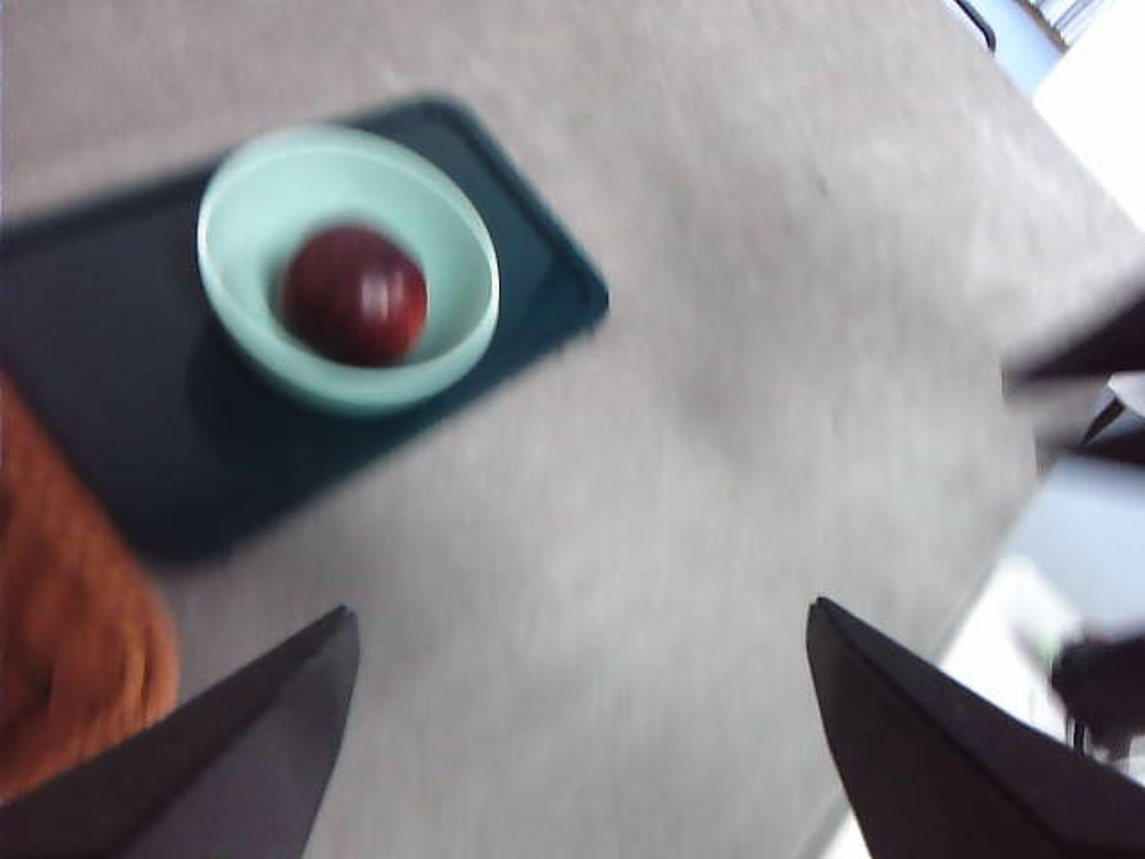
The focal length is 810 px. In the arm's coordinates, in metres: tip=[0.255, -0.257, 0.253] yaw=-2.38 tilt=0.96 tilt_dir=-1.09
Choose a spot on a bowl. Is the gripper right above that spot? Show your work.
Bowl: pixel (455, 242)
Spot straight below the gripper: (366, 812)
Gap right in the picture ≈ 0.000 m
Gap up in the picture ≈ 0.239 m
Picture right, in the arm's axes = (cos(yaw), sin(yaw)) = (cos(-2.38), sin(-2.38)) = (-0.724, -0.690)
Picture up, in the arm's axes = (-sin(yaw), cos(yaw)) = (0.690, -0.724)
Move = gap right · picture right + gap up · picture up = 0.000 · (-0.724, -0.690) + 0.239 · (0.690, -0.724) = (0.165, -0.173) m
New position = tip + move = (0.255, -0.257) + (0.165, -0.173) = (0.420, -0.430) m
Distance to move = √(0.165² + (-0.173)²) = 0.239 m
Lined up (within 0.02 m)? 0.239 ≥ 0.02, so no
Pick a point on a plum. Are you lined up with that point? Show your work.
Plum: pixel (355, 296)
Spot straight below the gripper: (366, 812)
Gap right in the picture ≈ -0.040 m
Gap up in the picture ≈ 0.184 m
Picture right, in the arm's axes = (cos(yaw), sin(yaw)) = (cos(-2.38), sin(-2.38)) = (-0.724, -0.690)
Picture up, in the arm's axes = (-sin(yaw), cos(yaw)) = (0.690, -0.724)
Move = gap right · picture right + gap up · picture up = -0.040 · (-0.724, -0.690) + 0.184 · (0.690, -0.724) = (0.156, -0.106) m
New position = tip + move = (0.255, -0.257) + (0.156, -0.106) = (0.411, -0.363) m
Distance to move = √(0.156² + (-0.106)²) = 0.189 m
Lined up (within 0.02 m)? 0.189 ≥ 0.02, so no
